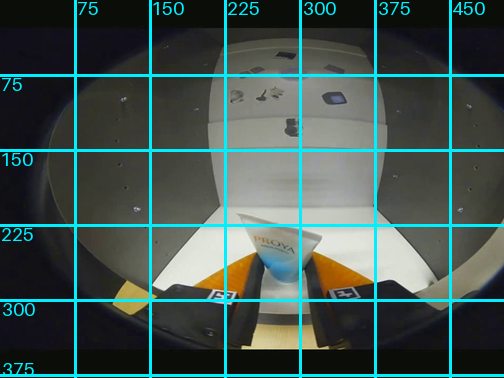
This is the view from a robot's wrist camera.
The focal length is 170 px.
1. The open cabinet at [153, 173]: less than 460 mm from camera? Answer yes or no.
yes
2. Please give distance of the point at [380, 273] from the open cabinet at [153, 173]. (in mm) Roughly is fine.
about 325 mm
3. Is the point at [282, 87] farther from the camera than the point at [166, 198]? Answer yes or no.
yes
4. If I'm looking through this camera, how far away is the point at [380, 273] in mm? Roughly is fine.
about 134 mm
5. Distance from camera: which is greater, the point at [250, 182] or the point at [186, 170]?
the point at [250, 182]
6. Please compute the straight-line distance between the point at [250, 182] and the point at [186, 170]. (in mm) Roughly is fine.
about 146 mm
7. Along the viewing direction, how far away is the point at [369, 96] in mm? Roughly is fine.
about 246 mm
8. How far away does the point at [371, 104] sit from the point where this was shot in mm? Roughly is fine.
about 250 mm
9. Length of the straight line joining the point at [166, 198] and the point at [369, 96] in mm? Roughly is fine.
about 434 mm
